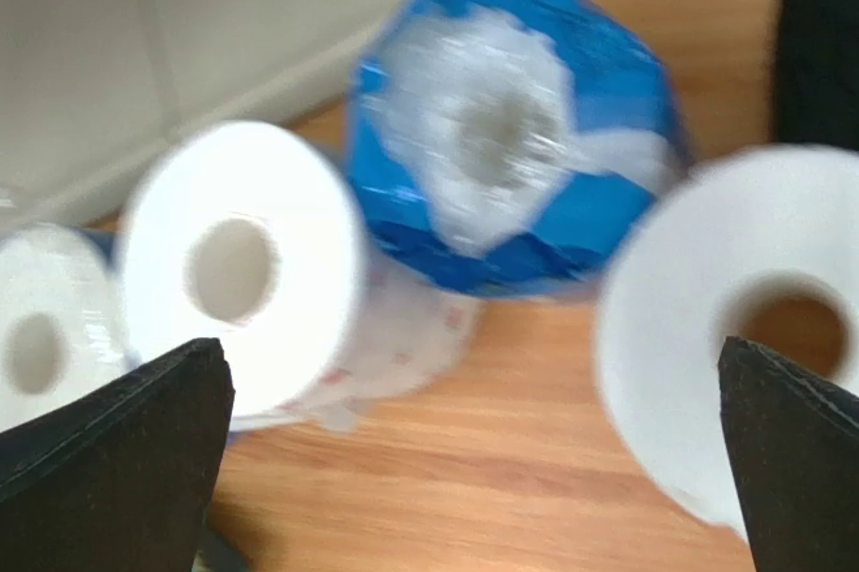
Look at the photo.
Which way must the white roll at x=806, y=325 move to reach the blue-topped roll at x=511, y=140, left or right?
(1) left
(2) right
(1)

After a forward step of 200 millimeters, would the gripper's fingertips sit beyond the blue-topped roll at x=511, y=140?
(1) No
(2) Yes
(2)

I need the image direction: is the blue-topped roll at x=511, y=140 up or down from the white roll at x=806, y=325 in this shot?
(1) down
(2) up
(2)

